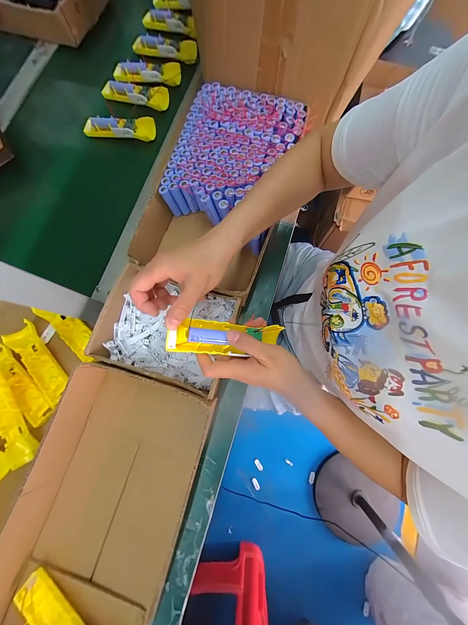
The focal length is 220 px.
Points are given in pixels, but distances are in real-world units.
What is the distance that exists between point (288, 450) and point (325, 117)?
1225 mm

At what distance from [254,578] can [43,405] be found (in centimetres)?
112.0

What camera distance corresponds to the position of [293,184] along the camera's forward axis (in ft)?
0.950

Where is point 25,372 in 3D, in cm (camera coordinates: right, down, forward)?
(-36.6, 10.5, 38.2)

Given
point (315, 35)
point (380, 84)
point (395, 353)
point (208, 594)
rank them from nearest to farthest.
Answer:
point (395, 353) < point (315, 35) < point (380, 84) < point (208, 594)

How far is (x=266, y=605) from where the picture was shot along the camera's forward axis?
82.7 centimetres

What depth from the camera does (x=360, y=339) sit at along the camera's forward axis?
244 mm

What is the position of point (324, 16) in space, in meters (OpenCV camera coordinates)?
(0.139, -0.458, 0.337)

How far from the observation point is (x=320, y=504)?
3.169 ft

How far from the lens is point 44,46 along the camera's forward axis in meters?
0.542

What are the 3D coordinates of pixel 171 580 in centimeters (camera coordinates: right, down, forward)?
(-9.7, 41.6, 33.9)

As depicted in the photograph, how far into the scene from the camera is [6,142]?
484 mm

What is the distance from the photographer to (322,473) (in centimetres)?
100.7

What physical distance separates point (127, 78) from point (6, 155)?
324 millimetres

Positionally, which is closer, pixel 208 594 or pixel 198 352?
pixel 198 352

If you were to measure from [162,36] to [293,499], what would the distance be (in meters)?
1.615

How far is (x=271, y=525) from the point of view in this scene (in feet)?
3.448

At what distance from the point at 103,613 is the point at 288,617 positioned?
3.503 ft

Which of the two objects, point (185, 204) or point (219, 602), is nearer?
point (185, 204)

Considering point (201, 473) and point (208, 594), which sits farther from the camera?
point (208, 594)

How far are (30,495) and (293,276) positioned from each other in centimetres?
63.9

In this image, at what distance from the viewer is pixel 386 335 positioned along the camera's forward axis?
0.731 ft

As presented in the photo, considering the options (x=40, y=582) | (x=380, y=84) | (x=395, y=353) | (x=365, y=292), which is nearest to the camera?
(x=395, y=353)
